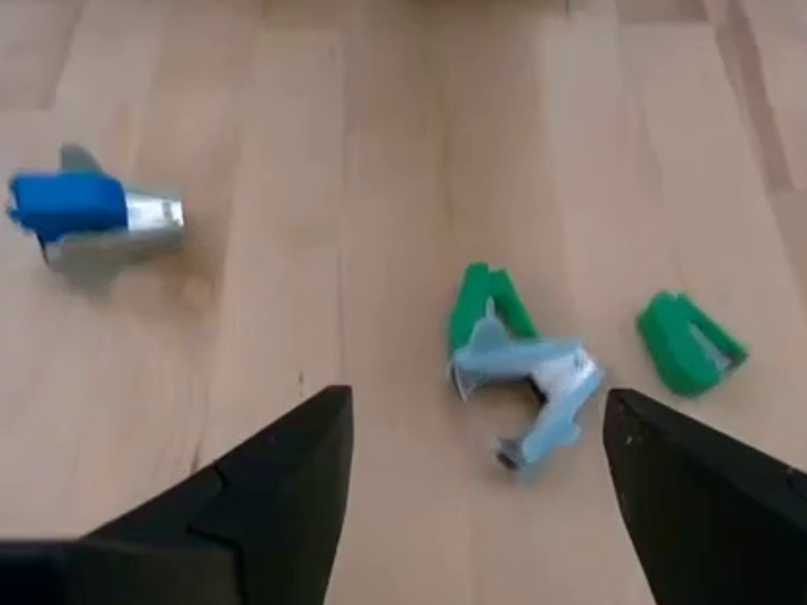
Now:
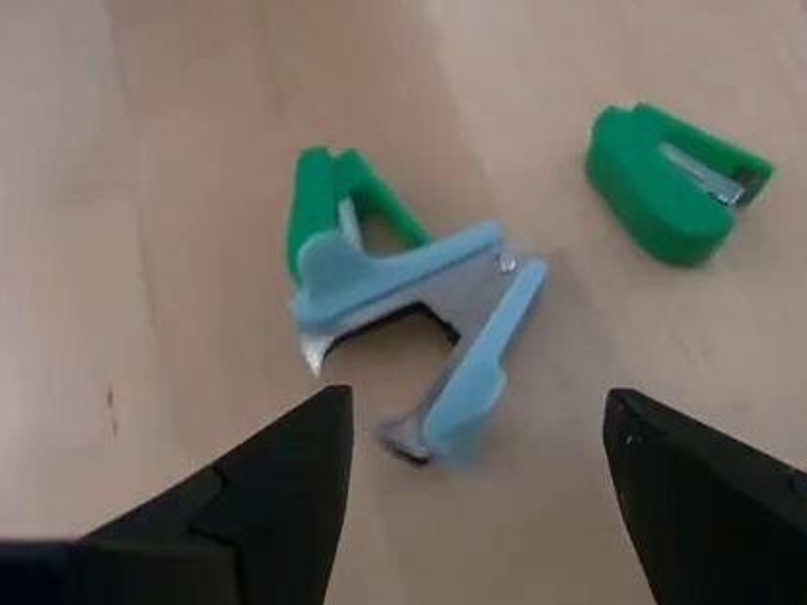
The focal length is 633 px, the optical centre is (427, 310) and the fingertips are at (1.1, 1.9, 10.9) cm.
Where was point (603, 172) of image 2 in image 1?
[649, 329]
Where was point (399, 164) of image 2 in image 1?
[523, 285]
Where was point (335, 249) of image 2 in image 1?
[491, 327]
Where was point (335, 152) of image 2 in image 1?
[492, 269]
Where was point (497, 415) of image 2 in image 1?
[574, 452]
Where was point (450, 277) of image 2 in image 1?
[549, 362]
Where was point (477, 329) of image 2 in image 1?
[561, 397]
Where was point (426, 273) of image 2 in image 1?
[537, 356]
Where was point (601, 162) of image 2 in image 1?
[650, 323]
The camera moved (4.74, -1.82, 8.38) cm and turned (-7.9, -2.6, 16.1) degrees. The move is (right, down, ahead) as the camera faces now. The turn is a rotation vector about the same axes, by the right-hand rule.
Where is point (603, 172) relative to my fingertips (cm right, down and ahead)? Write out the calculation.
Match in image 1: (649, 329)
Lens distortion: small
Corrected for the turn = (649, 329) rotated by (7.9, 2.6, -16.1) degrees = (668, 174)
Disparity in x = 668 − 603 = 65 px
Pixels from centre = 668 − 427 = 241 px
Depth = (focal length × move right − pixels from centre × move ahead) ÷ disparity = (633 × 4.74 − 241 × 8.38) ÷ 65 = (3000.42 − 2019.58) ÷ 65 = 980.84 ÷ 65 = 15.1 cm
Right of the camera = (x − centre x) × depth ÷ focal length = (603 − 427) × 15.1 ÷ 633 = 4.2 cm
Down from the camera = (y − centre y) × depth ÷ focal length = (172 − 310) × 15.1 ÷ 633 = -3.3 cm
Offset = (right, down, depth) − fingertips = (4.2, -3.3, 15.1) − (1.1, 1.9, 10.9) = (3.1, -5.2, 4.2) cm
Between the fingers? no
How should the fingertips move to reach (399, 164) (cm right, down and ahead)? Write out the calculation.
Match in image 1: (523, 285)
Lens distortion: small
Corrected for the turn = (523, 285) rotated by (7.9, 2.6, -16.1) degrees = (531, 167)
Disparity in x = 531 − 399 = 132 px
Pixels from centre = 531 − 427 = 104 px
Depth = (focal length × move right − pixels from centre × move ahead) ÷ disparity = (633 × 4.74 − 104 × 8.38) ÷ 132 = (3000.42 − 871.52) ÷ 132 = 2128.9 ÷ 132 = 16.1 cm
Right of the camera = (x − centre x) × depth ÷ focal length = (399 − 427) × 16.1 ÷ 633 = -0.7 cm
Down from the camera = (y − centre y) × depth ÷ focal length = (164 − 310) × 16.1 ÷ 633 = -3.7 cm
Offset = (right, down, depth) − fingertips = (-0.7, -3.7, 16.1) − (1.1, 1.9, 10.9) = (-1.8, -5.6, 5.2) cm
Between the fingers? no
